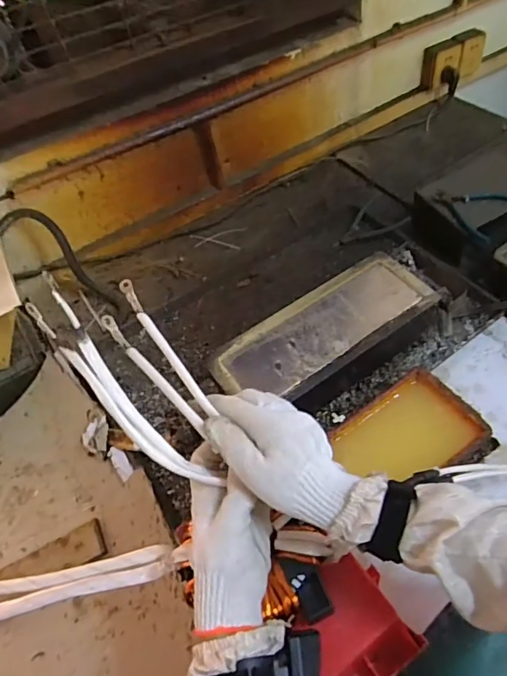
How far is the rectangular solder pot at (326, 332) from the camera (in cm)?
74.2
